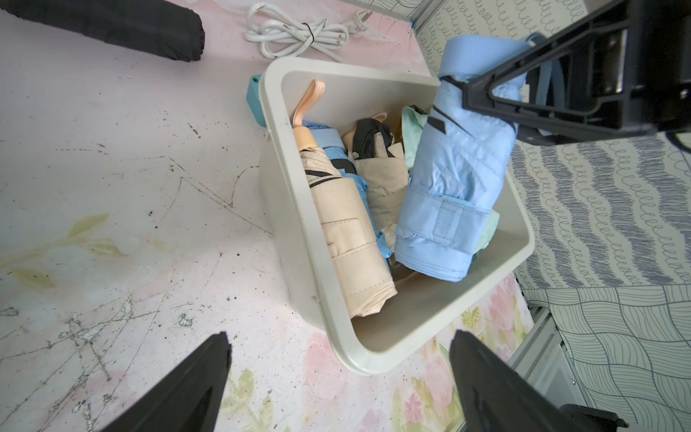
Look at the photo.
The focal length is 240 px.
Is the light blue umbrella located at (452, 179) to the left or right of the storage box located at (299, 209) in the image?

right

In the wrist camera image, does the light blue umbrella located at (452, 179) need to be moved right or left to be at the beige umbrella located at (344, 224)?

left

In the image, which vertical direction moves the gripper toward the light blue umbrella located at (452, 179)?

up

